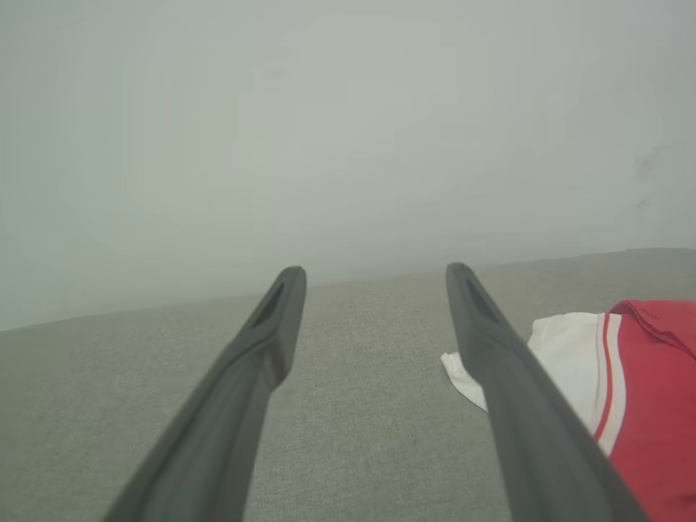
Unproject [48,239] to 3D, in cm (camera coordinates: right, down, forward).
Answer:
(-44.6, -3.2, 56.6)

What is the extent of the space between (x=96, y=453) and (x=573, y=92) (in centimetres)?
77.5

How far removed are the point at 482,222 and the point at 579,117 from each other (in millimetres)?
260

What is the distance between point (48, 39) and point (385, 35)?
1.431 ft

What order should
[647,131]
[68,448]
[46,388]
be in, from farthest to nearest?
[647,131]
[46,388]
[68,448]

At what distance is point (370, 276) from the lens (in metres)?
0.661

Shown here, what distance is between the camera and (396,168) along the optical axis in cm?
58.5

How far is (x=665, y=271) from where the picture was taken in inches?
17.51

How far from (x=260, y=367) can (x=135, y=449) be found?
24.3 cm

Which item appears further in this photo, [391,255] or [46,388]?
[391,255]

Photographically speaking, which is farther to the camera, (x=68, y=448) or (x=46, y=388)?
(x=46, y=388)

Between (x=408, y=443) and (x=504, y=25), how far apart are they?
59.8 cm

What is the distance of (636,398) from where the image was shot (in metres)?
0.224

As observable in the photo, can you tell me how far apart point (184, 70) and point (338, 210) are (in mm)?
291

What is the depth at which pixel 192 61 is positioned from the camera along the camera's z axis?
1.610ft

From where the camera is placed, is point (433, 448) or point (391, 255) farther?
point (391, 255)

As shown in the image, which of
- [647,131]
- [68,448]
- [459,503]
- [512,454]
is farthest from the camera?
[647,131]

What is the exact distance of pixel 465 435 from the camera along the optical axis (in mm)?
243

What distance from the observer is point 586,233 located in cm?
69.1

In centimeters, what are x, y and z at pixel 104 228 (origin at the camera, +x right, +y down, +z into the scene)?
(-36.4, -5.0, 56.9)

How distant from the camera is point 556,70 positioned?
0.548 metres

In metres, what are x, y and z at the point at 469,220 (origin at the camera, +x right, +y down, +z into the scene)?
(0.227, -0.077, 0.642)

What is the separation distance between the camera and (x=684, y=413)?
20.9cm
